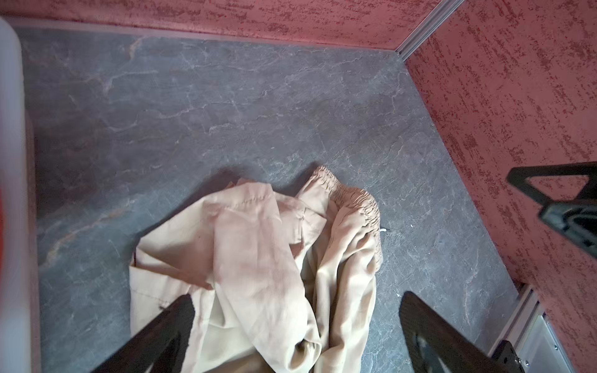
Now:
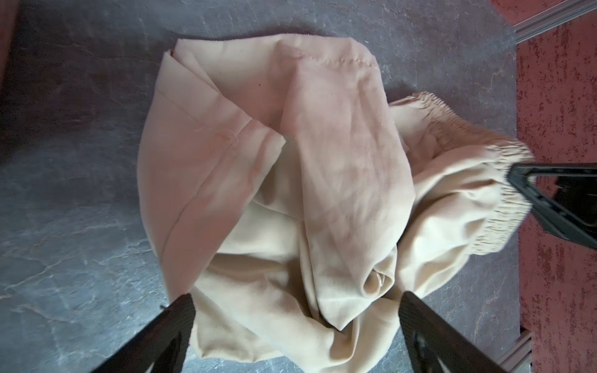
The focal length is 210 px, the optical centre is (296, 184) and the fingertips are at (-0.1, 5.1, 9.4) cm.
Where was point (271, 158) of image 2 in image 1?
[208, 306]
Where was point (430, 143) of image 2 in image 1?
[333, 206]
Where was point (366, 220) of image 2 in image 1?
[276, 322]
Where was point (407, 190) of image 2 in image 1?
[298, 288]
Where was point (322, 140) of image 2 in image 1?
[238, 278]
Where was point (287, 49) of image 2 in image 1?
[209, 209]
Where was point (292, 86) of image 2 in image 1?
[215, 242]
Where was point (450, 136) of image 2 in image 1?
[340, 197]
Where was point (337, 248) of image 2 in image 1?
[266, 347]
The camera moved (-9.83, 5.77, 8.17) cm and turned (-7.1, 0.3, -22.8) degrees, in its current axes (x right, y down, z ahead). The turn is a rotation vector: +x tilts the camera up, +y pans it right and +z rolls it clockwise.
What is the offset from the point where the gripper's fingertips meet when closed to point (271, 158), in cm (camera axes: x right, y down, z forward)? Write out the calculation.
Same point in image 1: (208, 306)
Lens distortion: small
With the camera's turn undone = (208, 306) rotated by (7.1, -0.3, 22.8) degrees = (178, 234)
Disparity in x = 178 - 271 = -93 px
Pixels from centre = 178 - 296 = -118 px
Depth = (focal length * move right - pixels from centre * move ahead) / disparity = (210 * (-9.83) - (-118) * 8.17) / (-93) = (-2064.3 - (-964.06)) / (-93) = -1100.24 / (-93) = 11.8 cm
Right of the camera = (x - centre x) * depth / focal length = (271 - 296) * 11.8 / 210 = -1.4 cm
Down from the camera = (y - centre y) * depth / focal length = (158 - 184) * 11.8 / 210 = -1.5 cm
Offset = (right, down, depth) - fingertips = (-1.4, -1.5, 11.8) - (-0.1, 5.1, 9.4) = (-1.3, -6.6, 2.4) cm
Between the fingers? no
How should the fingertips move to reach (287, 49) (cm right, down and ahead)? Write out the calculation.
Same point in image 1: (209, 209)
Lens distortion: small, but non-square pixels can throw off triangulation
Estimated depth ~ 17.8 cm
Right of the camera ~ -0.7 cm
Down from the camera ~ -10.7 cm
Offset = (right, down, depth) - fingertips = (-0.7, -10.7, 17.8) - (-0.1, 5.1, 9.4) = (-0.6, -15.8, 8.4) cm
Between the fingers? no
